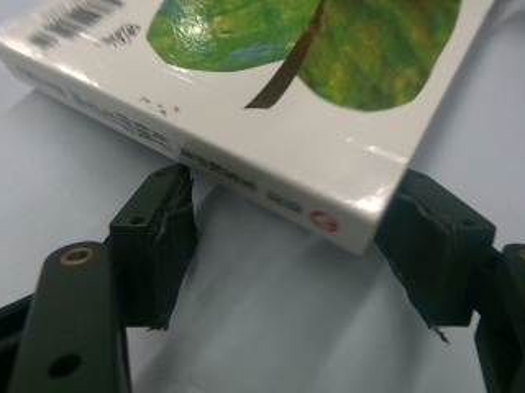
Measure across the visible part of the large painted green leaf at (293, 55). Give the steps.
Actual size ≈ 7.7 cm
Opposite edges: (161, 55), (437, 55)
Size in the image = 437 - 161 = 276 px
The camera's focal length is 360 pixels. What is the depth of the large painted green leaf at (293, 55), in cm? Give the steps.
Distance = focal length * actual size / size in the image = 360 * 7.7 / 276 = 10.0 cm
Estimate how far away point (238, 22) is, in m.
0.107
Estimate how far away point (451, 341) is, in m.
0.095
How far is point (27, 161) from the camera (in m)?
0.115
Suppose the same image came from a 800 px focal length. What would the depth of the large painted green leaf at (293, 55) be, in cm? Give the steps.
Distance = focal length * actual size / size in the image = 800 * 7.7 / 276 = 22.3 cm
